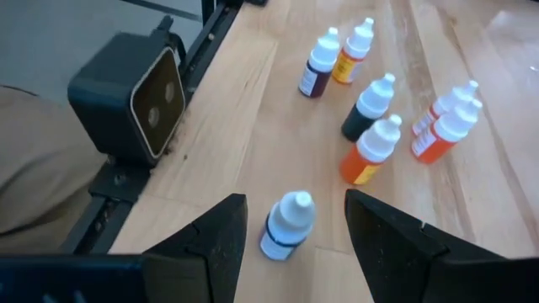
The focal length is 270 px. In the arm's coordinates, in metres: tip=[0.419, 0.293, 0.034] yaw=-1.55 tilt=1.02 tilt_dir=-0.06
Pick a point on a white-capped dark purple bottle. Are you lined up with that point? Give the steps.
White-capped dark purple bottle: pixel (286, 225)
Spot straight below the gripper: (297, 199)
Error right in the picture ≈ -0.004 m
Error up in the picture ≈ -0.010 m
Picture right, in the arm's axes = (cos(yaw), sin(yaw)) = (cos(-1.55), sin(-1.55)) = (0.021, -1.000)
Picture up, in the arm's axes = (-sin(yaw), cos(yaw)) = (1.000, 0.021)
Move = error right × picture right + error up × picture up = -0.004 × (0.021, -1.000) + (-0.010) × (1.000, 0.021) = (-0.010, 0.004) m
Target = tip + move = (0.419, 0.293) + (-0.010, 0.004) = (0.409, 0.297) m
Length of the move = √((-0.010)² + 0.004²) = 0.011 m
Lined up (within 0.02 m)? 0.011 < 0.02, so yes
